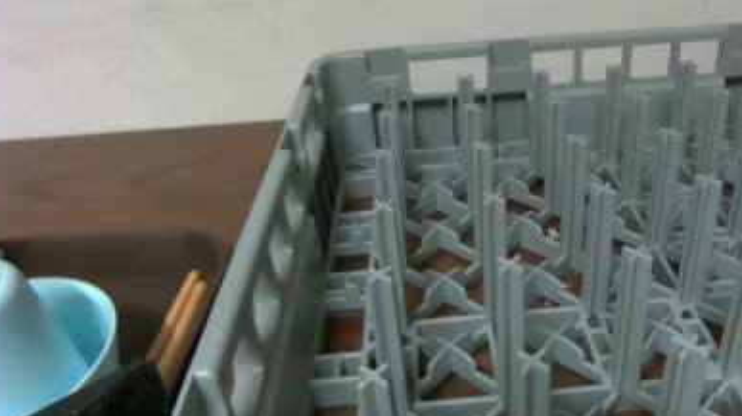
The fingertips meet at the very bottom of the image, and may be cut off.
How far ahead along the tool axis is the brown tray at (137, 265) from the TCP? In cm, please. ~28.0 cm
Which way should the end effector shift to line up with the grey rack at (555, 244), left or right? right
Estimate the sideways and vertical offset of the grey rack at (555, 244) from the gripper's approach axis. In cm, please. right by 5.7 cm, down by 12.6 cm
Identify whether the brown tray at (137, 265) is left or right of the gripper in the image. left
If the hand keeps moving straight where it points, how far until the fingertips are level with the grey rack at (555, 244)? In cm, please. ~27.1 cm
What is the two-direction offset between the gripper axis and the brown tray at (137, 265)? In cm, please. left by 21.9 cm, down by 14.9 cm
